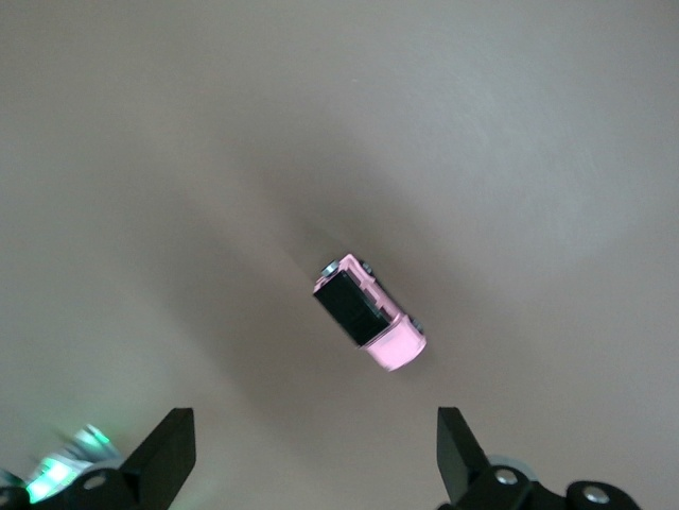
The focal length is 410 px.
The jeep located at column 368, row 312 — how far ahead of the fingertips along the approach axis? 20.5 cm
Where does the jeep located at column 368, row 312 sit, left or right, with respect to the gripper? right
